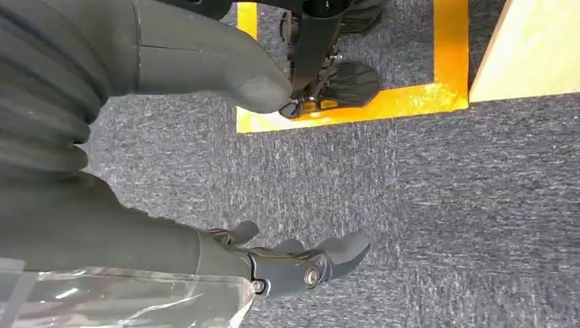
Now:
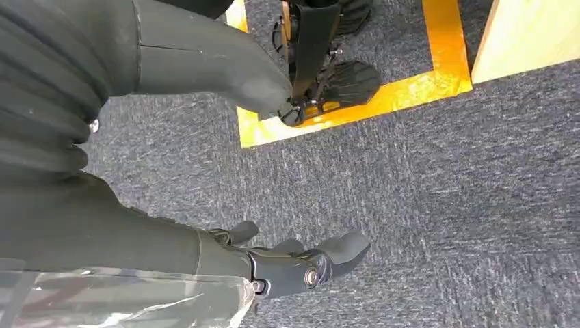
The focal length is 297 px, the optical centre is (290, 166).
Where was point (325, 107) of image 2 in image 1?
[323, 104]
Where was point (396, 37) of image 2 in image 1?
[402, 43]
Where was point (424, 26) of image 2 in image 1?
[431, 36]
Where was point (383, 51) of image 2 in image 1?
[387, 56]
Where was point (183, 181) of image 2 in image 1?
[176, 157]
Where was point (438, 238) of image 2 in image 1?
[412, 247]
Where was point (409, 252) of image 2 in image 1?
[383, 256]
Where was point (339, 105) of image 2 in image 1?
[337, 104]
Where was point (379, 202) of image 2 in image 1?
[362, 205]
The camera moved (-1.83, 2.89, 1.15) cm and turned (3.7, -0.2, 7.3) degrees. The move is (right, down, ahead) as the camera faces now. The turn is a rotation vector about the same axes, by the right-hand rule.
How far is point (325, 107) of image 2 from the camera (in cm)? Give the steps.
Same point in image 1: (323, 104)
Lens distortion: small
Corrected for the turn = (323, 104) rotated by (-3.7, 0.2, -7.3) degrees = (317, 120)
Shift in y = 120 - 107 = 13 px
Pixels from centre = 120 - 166 = -46 px
Depth = (focal length · move down - pixels from centre · move ahead) / shift = (297 · 2.89 - (-46) · 1.15) / 13 = (858.33 - (-52.9)) / 13 = 911.23 / 13 = 70.1 cm
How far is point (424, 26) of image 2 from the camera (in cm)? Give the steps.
Same point in image 1: (431, 36)
Lens distortion: small
Corrected for the turn = (431, 36) rotated by (-3.7, 0.2, -7.3) degrees = (412, 42)
Shift in y = 42 - 26 = 16 px
Pixels from centre = 42 - 166 = -124 px
Depth = (focal length · move down - pixels from centre · move ahead) / shift = (297 · 2.89 - (-124) · 1.15) / 16 = (858.33 - (-142.6)) / 16 = 1000.93 / 16 = 62.6 cm
